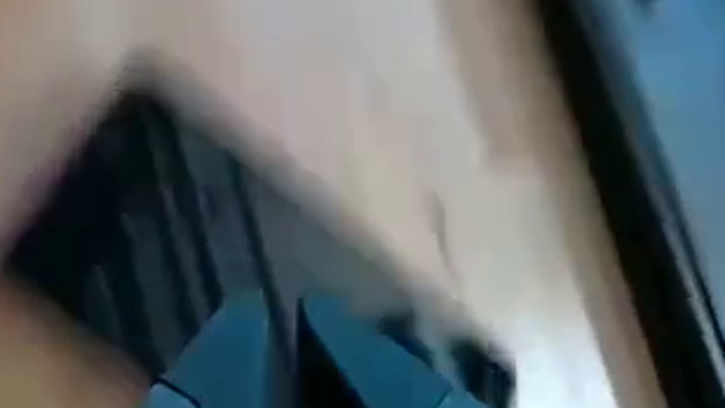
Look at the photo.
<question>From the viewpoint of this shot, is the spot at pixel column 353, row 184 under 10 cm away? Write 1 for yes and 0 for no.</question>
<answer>0</answer>
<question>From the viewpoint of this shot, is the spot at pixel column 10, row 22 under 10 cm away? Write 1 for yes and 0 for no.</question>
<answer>0</answer>
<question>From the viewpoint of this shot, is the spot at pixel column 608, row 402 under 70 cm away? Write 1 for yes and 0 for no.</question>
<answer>1</answer>
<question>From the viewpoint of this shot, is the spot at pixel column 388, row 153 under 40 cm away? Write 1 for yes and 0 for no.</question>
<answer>1</answer>
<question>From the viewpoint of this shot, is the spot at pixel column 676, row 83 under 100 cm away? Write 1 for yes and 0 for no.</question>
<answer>0</answer>
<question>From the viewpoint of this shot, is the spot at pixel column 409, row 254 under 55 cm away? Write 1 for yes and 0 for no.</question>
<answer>1</answer>
